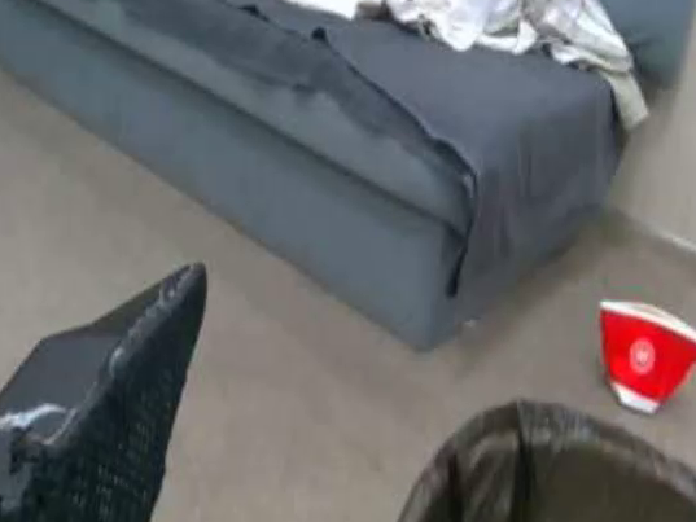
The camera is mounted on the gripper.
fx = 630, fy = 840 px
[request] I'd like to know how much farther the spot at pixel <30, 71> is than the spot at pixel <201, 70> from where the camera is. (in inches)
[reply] 16.6 in.
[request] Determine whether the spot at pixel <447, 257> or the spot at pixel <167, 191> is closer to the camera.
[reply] The spot at pixel <447, 257>.
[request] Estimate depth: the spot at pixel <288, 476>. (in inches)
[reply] 28.5 in.
